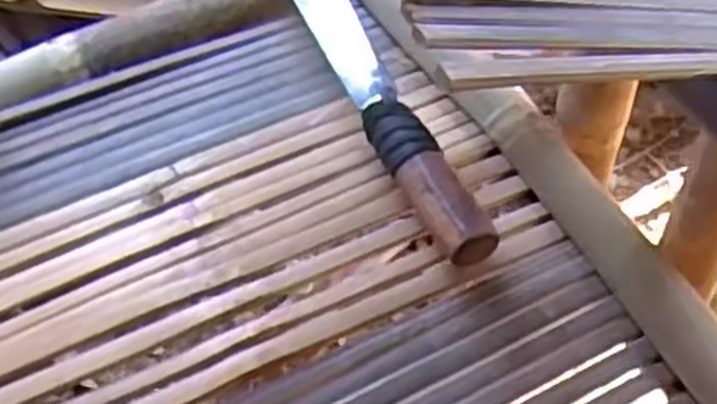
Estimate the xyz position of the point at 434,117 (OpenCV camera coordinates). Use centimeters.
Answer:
(5.6, -6.2, 67.7)

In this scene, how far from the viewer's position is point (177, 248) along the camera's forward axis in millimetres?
603

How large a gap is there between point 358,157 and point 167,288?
157 mm

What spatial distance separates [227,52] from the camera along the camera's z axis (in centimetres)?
72.0

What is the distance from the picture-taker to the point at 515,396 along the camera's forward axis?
536 mm

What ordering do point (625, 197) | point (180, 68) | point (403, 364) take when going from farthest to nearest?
point (625, 197) > point (180, 68) > point (403, 364)

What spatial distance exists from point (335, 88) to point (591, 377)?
0.938 feet

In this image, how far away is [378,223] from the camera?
0.601m

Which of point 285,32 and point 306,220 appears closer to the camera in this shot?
point 306,220

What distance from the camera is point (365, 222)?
60.4 cm

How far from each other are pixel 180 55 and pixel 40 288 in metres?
0.215

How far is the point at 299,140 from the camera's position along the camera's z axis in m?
0.661

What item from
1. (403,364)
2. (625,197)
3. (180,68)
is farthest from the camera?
(625,197)

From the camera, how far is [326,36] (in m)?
0.703

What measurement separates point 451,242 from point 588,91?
156 mm

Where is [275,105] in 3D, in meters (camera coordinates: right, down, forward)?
(-0.063, -0.073, 0.705)

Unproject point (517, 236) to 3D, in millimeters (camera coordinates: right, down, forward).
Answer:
(104, 22, 600)

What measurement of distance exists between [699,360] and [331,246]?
233mm

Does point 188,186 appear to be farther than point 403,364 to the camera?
Yes

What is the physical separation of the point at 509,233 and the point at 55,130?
1.107ft

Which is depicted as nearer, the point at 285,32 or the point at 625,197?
the point at 285,32

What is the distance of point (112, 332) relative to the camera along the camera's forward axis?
0.561 metres

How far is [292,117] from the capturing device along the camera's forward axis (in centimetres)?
68.2
